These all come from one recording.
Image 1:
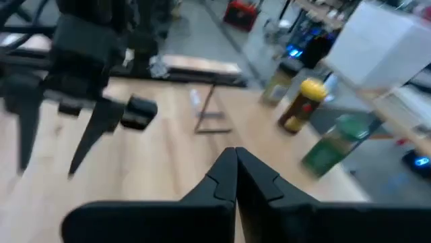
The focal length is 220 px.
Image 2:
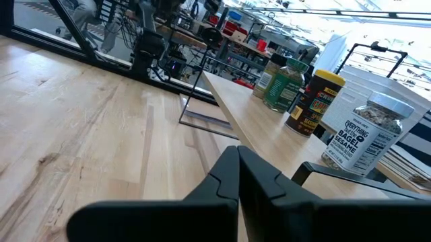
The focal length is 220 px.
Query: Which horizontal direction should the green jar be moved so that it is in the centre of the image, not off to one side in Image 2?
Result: Left.
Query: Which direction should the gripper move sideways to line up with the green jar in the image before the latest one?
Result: Right.
